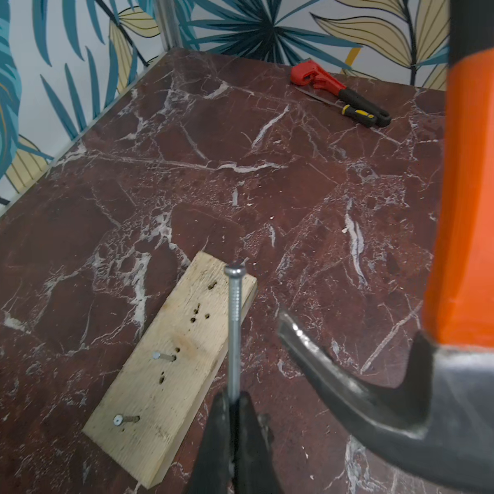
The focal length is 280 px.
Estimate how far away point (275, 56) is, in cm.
63.7
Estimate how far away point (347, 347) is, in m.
0.305
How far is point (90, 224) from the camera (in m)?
0.425
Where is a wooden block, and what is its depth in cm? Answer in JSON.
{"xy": [159, 390], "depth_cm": 26.4}
